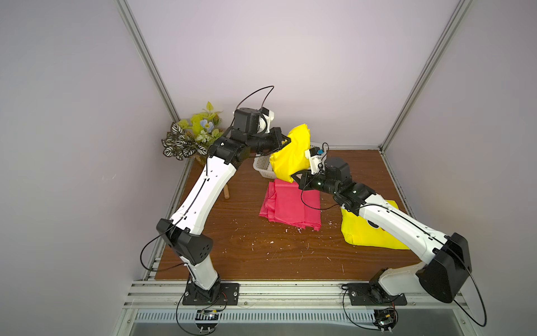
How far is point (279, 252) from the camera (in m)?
0.849
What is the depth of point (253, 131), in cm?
54.8
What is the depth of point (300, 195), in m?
0.659
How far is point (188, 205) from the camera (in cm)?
45.5
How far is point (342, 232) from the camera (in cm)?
89.3
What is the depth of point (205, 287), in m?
0.620
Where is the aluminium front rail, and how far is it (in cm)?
(256, 303), 73.6 cm
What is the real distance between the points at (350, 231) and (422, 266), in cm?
37.7
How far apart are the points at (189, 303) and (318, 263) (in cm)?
50.4
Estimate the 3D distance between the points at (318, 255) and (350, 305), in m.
0.194
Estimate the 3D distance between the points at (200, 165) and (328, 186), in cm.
78.1
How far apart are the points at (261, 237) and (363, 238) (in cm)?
44.6
